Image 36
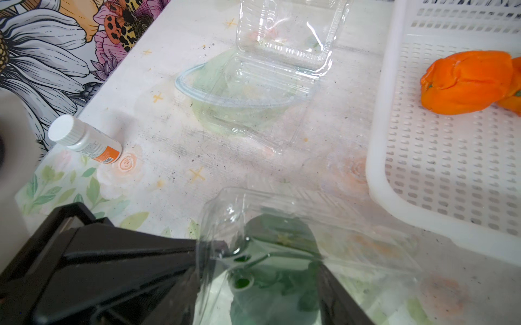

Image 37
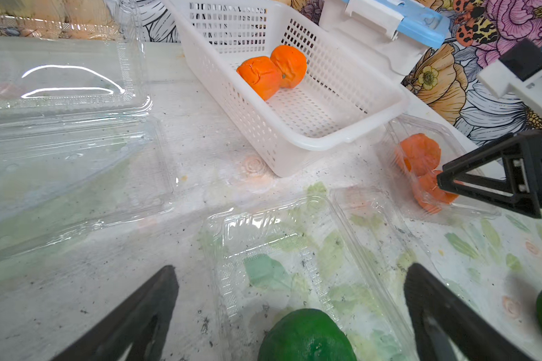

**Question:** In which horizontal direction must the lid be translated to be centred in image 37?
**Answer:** left

